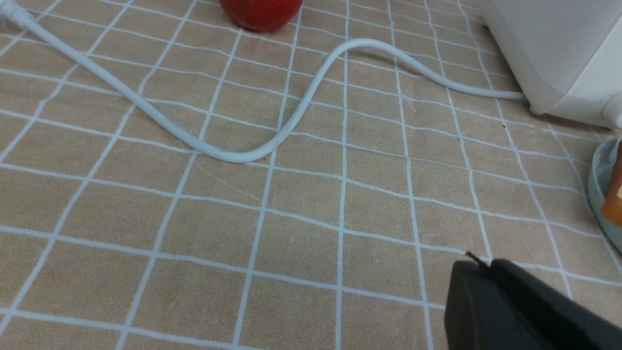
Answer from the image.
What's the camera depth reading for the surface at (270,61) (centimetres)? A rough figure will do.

36 centimetres

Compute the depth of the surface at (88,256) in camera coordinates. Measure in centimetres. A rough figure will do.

21 centimetres

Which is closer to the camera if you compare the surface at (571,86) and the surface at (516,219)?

the surface at (516,219)

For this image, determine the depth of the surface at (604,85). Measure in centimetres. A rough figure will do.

35 centimetres

